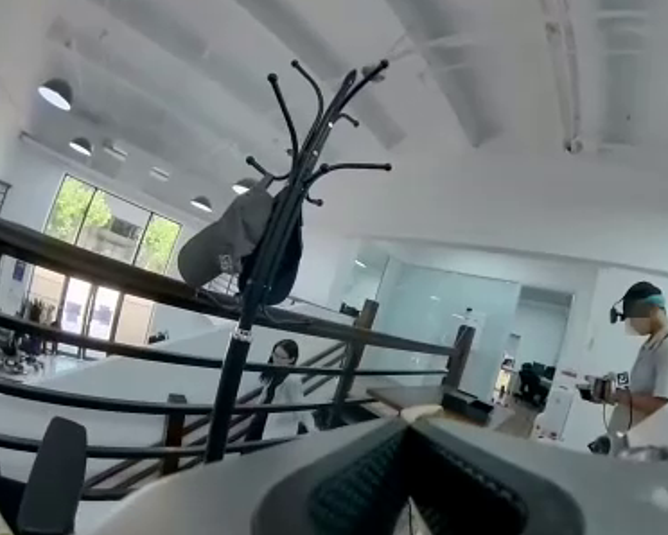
1. How far off is the surface at x=544, y=243 from whoever took this picture? Answer in a sentence.
That's 6.8 ft.
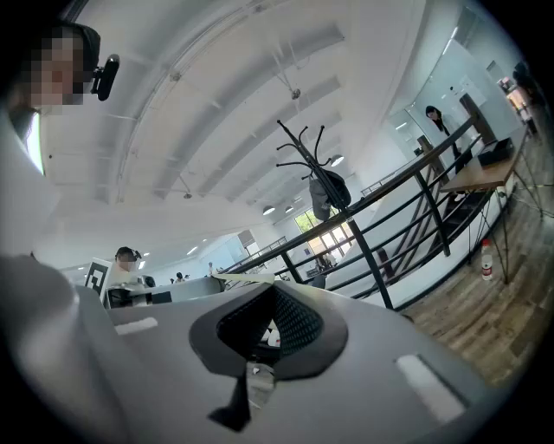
2. How far off is the dark bag at x=324, y=197 from whoever took this picture? Answer in a sentence.
That's 2.5 ft.
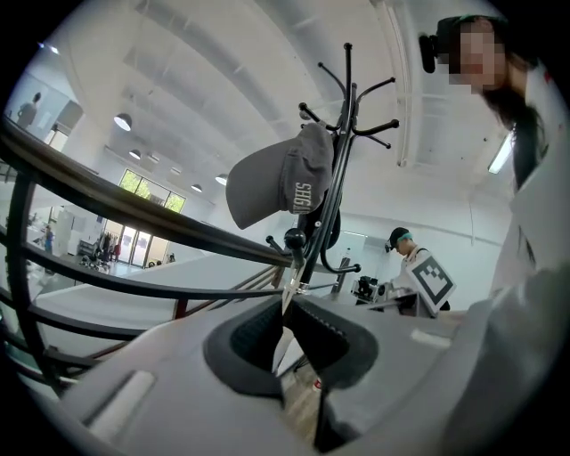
3. How far off is the surface at x=379, y=171 from whoever took this picture? Answer in a sentence.
That's 8.0 ft.
